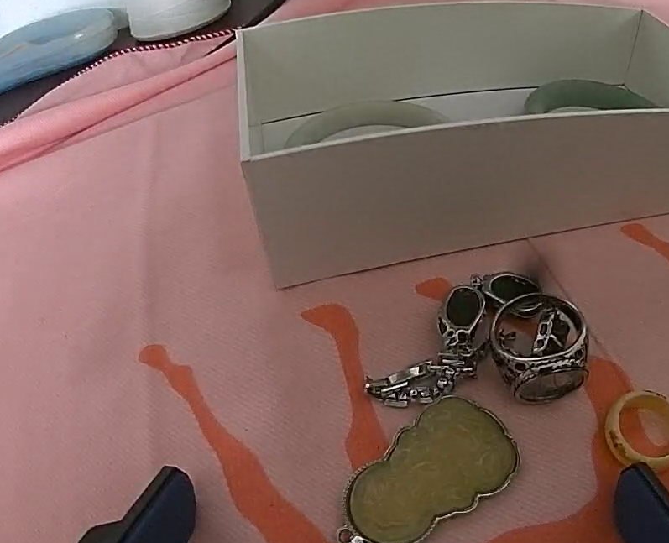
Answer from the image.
Measured from the camera, the white box @ (488, 192) is 14.0 centimeters away.
The flat jade pendant @ (433, 482) is at a depth of 10.8 centimeters.
Comparing how far the blue case @ (33, 54) and the point at (668, 540) are from the camera, the nearer is the point at (668, 540).
Seen from the camera, the point at (262, 295) lies at a depth of 15.3 centimeters.
